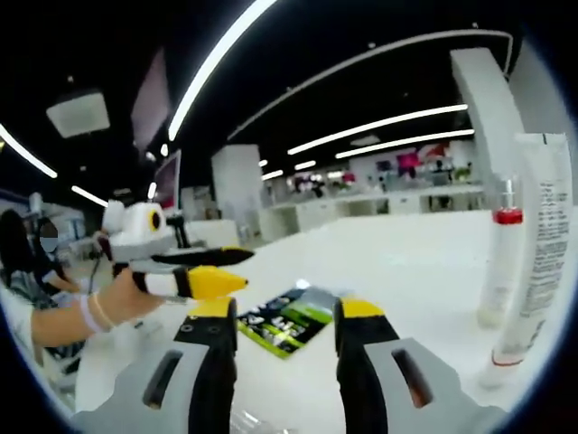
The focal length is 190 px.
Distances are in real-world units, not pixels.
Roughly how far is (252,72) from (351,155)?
3651 mm

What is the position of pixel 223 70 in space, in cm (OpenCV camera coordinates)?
(-91.1, -207.9, 204.0)

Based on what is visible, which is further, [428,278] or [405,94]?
[405,94]

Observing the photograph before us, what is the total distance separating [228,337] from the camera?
65 millimetres

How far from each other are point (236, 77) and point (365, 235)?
293.3 cm

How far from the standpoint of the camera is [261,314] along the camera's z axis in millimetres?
259

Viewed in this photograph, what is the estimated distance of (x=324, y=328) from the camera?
20.7 cm

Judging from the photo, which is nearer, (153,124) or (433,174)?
(153,124)

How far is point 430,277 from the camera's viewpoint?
0.246 meters

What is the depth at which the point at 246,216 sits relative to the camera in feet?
14.113

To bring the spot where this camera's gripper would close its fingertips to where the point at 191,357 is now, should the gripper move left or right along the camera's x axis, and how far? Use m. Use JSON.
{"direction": "left", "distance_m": 0.045}

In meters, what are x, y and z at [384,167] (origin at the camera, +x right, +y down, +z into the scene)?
(2.650, -1.316, 4.662)

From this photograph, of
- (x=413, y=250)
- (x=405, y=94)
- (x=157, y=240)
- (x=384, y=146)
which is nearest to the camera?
(x=157, y=240)

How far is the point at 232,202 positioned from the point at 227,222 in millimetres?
2272

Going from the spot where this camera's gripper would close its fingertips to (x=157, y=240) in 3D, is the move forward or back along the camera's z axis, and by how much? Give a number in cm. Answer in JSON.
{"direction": "forward", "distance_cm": 6.3}

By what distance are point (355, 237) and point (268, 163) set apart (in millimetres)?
4905

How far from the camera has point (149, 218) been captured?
0.179m

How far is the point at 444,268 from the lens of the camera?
0.832 ft

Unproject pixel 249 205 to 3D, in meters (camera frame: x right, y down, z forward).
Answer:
(-0.871, -0.234, 4.372)

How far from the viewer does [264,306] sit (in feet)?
0.920

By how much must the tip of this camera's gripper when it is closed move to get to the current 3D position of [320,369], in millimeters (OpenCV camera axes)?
(21, 96, 14)

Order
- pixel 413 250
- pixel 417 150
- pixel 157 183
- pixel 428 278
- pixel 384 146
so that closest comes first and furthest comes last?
pixel 428 278, pixel 413 250, pixel 157 183, pixel 417 150, pixel 384 146

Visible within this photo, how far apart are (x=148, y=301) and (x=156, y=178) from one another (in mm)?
885

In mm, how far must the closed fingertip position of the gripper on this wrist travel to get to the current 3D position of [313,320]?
131

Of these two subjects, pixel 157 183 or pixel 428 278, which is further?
pixel 157 183

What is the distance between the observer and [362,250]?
466mm

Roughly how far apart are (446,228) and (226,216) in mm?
4165
